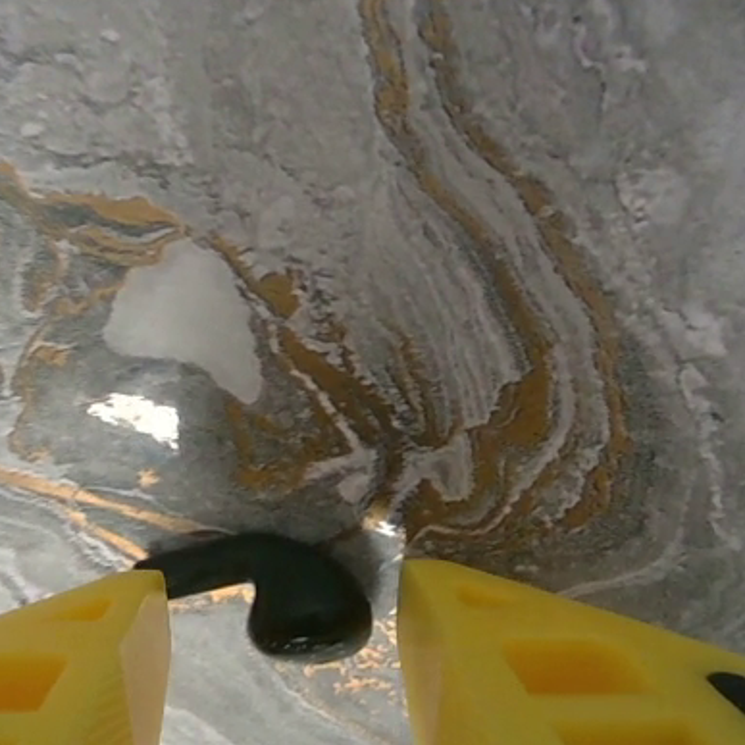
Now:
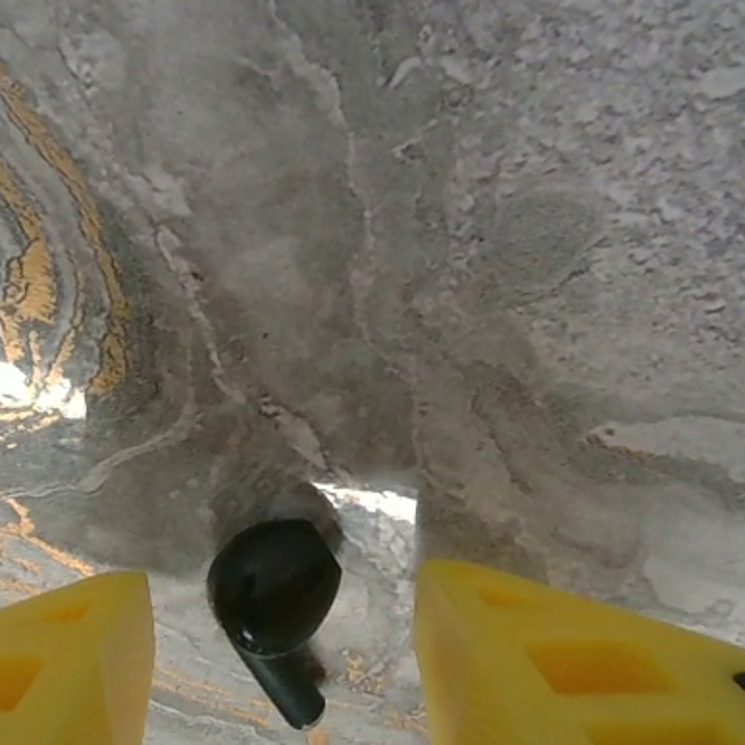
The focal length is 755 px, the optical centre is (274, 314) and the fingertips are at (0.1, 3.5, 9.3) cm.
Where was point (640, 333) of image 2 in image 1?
out of view
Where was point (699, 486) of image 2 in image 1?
out of view
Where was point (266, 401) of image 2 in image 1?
out of view
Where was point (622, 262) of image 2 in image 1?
out of view
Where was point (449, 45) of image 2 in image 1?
out of view
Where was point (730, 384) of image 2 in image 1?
out of view
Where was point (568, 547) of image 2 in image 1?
out of view
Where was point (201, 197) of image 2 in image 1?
[742, 338]
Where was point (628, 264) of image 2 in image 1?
out of view
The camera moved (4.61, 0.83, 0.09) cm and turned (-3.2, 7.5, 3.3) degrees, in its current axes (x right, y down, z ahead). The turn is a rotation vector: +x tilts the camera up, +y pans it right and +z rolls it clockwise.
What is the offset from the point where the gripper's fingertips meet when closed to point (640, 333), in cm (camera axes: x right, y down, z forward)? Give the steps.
In image 1: out of view, so can't triangulate
Estimated depth ≈ 8.2 cm
Right of the camera = (x − centre x) × depth / focal length = (640 − 274) × 8.2 / 755 = 4.0 cm
Down from the camera = (y − centre y) × depth / focal length = (333 − 314) × 8.2 / 755 = 0.2 cm
From the fingertips = (right, down, depth) − fingertips = (4.0, 0.2, 8.2) − (0.1, 3.5, 9.3) = (3.9, -3.3, -1.1) cm
Is that point where the fingertips would close? no
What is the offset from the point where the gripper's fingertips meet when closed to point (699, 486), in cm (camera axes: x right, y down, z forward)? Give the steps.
In image 1: out of view, so can't triangulate
Estimated depth ≈ 8.8 cm
Right of the camera = (x − centre x) × depth / focal length = (699 − 274) × 8.8 / 755 = 5.0 cm
Down from the camera = (y − centre y) × depth / focal length = (486 − 314) × 8.8 / 755 = 2.0 cm
From the fingertips = (right, down, depth) − fingertips = (5.0, 2.0, 8.8) − (0.1, 3.5, 9.3) = (4.9, -1.5, -0.5) cm
Is that point where the fingertips would close? maybe
